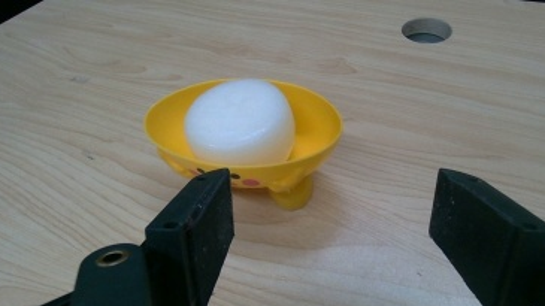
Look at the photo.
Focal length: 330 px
the white ball depth estimate	7.4 inches
the white ball - width	2.5 inches
depth of the yellow bowl	7.2 inches
